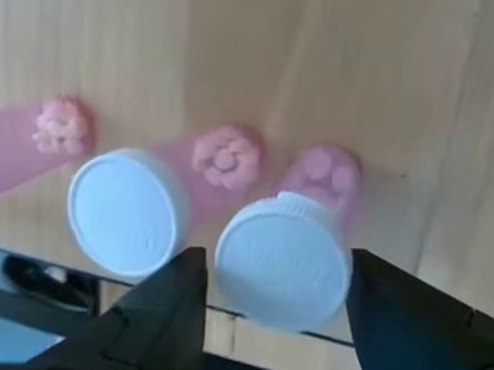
Input: Find the depth of the white cap seen at 283,251. Spell it out.
Output: Nine centimetres
Input: 4 centimetres wide hole, the white cap seen at 283,251 pass or not
True or false?
Output: True
